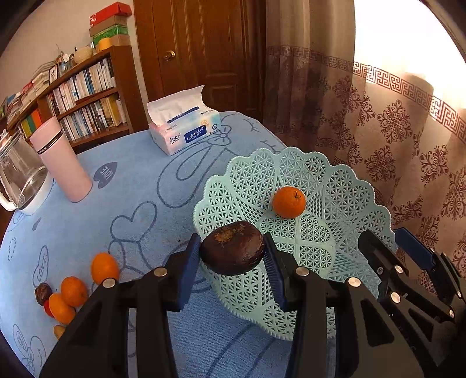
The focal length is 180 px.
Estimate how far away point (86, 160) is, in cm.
33.8
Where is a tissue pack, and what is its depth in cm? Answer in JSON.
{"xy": [182, 120], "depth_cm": 31.0}
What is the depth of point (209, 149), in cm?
32.1
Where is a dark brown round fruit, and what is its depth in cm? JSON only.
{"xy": [232, 249], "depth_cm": 9.8}
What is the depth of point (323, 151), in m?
0.788
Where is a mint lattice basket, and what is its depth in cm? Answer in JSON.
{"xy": [321, 238], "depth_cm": 19.1}
